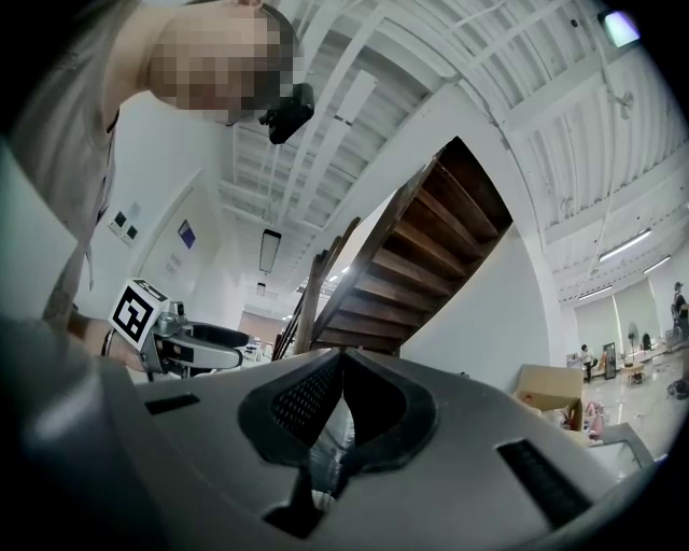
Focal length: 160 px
how much behind the surface at [476, 206] is the surface at [238, 231]
In metres, please. Tell me briefly.
Just about 1.12 m.
